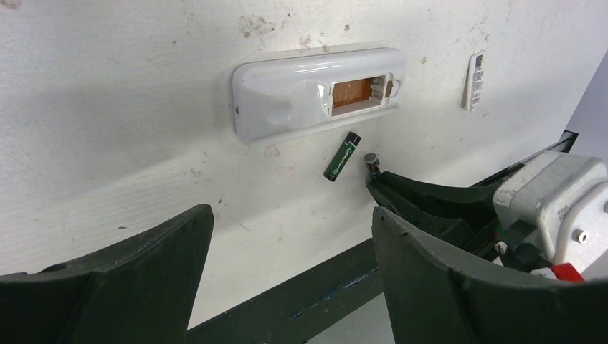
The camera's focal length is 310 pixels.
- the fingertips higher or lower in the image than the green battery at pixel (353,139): lower
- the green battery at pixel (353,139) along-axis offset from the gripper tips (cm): 9.8
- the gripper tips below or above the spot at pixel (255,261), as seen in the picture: above
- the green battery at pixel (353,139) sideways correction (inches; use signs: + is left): -1.8
